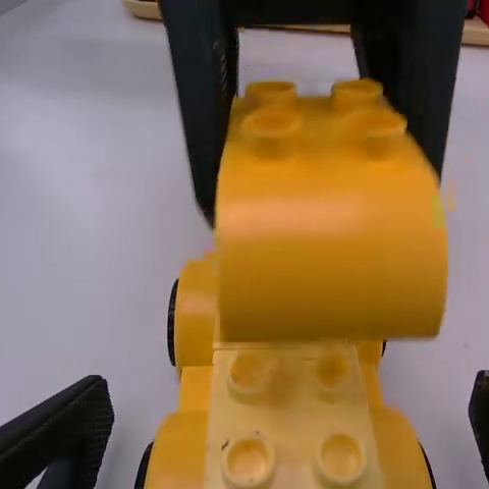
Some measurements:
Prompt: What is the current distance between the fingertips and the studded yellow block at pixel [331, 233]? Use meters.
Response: approximately 0.056 metres

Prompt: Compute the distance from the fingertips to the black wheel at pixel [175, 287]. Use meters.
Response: approximately 0.043 metres

